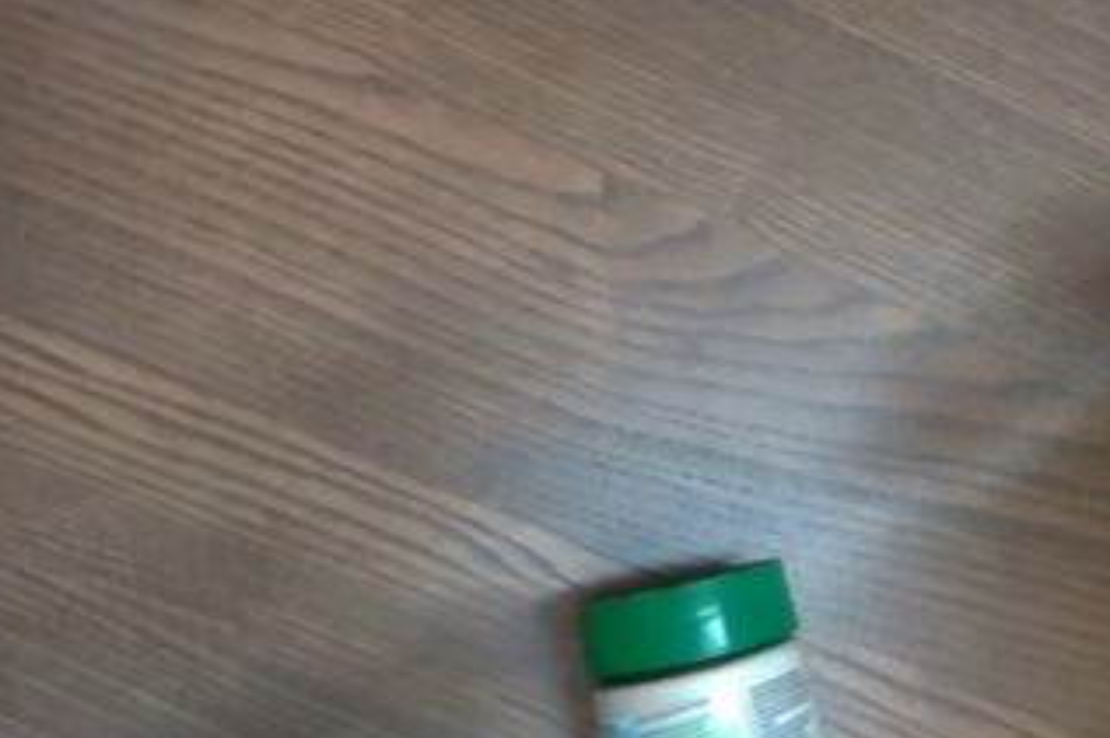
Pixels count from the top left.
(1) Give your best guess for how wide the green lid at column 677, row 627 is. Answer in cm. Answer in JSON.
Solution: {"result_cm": 2.4}
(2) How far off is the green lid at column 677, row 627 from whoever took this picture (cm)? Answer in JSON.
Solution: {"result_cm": 32.3}
